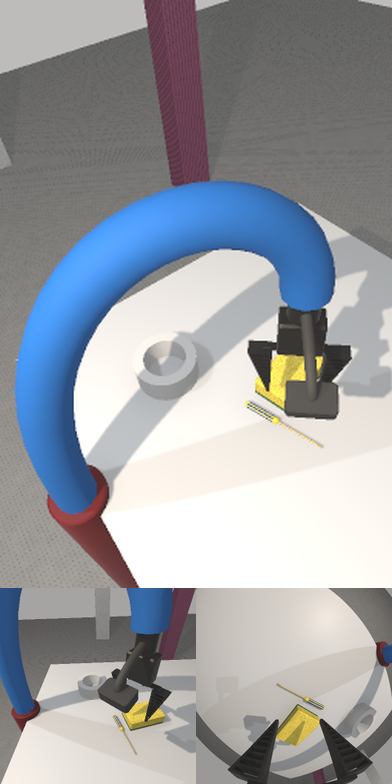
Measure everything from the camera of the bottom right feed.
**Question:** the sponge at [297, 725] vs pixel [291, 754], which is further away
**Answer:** pixel [291, 754]

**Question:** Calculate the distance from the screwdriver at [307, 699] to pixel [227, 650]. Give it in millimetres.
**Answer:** approx. 261 mm

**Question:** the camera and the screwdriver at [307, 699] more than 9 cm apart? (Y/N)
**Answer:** Y

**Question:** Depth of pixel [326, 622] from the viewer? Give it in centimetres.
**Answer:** approx. 17.9 cm

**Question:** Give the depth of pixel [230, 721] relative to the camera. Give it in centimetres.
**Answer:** approx. 24.5 cm

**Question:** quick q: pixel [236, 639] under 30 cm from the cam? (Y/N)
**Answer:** Y

